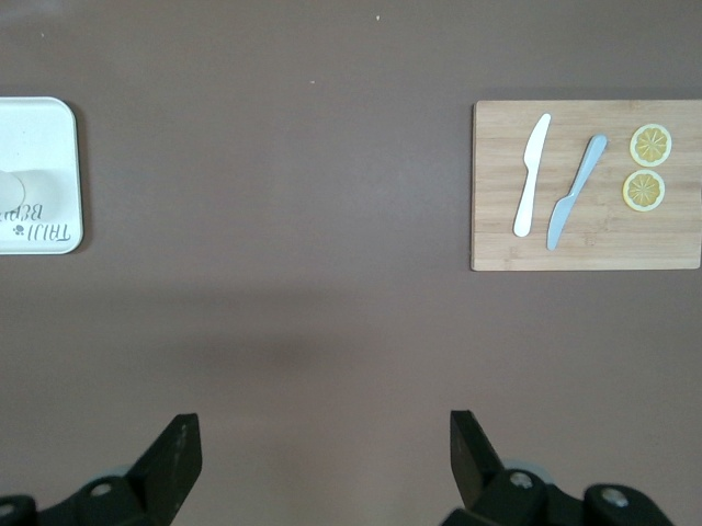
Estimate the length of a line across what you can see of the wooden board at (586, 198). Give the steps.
Physical size ≈ 23.6 cm
Edge pixels: (586, 100), (587, 268)
Size in the image = √((587 − 586)² + (268 − 100)²) = 168 px
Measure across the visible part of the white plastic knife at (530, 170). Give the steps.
Physical size ≈ 16.7 cm
Edge pixels: (519, 236), (540, 117)
Size in the image = √((540 − 519)² + (236 − 117)²) = 121 px
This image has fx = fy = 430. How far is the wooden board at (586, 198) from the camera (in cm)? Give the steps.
Depth = focal length × physical size ÷ size in the image = 430 × 23.6 ÷ 168 = 60.4 cm
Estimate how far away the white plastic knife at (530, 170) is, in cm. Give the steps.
Depth = focal length × physical size ÷ size in the image = 430 × 16.7 ÷ 121 = 59.3 cm
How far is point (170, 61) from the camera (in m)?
0.595
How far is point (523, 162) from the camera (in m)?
0.593
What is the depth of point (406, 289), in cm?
62.2
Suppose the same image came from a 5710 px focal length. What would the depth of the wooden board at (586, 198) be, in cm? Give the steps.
Depth = focal length × physical size ÷ size in the image = 5710 × 23.6 ÷ 168 = 802.1 cm
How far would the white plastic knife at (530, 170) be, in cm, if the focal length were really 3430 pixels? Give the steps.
Depth = focal length × physical size ÷ size in the image = 3430 × 16.7 ÷ 121 = 473.4 cm
